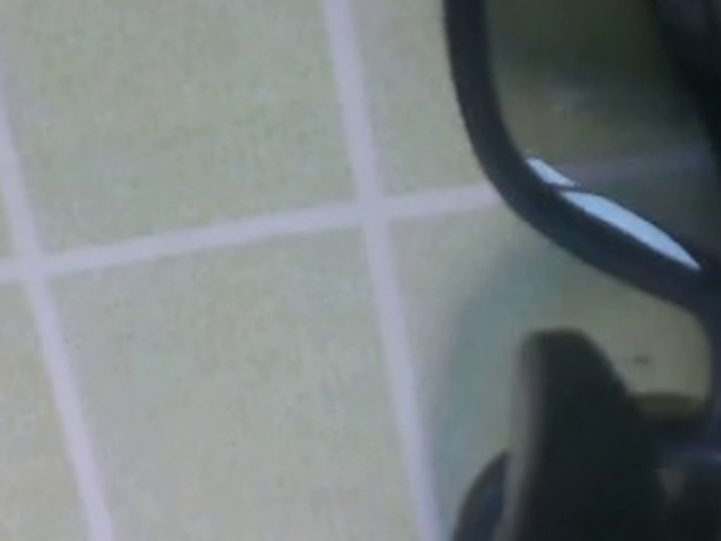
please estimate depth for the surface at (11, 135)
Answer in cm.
18
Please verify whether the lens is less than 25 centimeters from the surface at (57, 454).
Yes
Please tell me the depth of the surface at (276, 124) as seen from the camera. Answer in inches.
7
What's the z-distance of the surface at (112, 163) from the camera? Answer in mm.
179
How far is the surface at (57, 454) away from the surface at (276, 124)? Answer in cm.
5
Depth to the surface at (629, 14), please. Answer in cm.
17
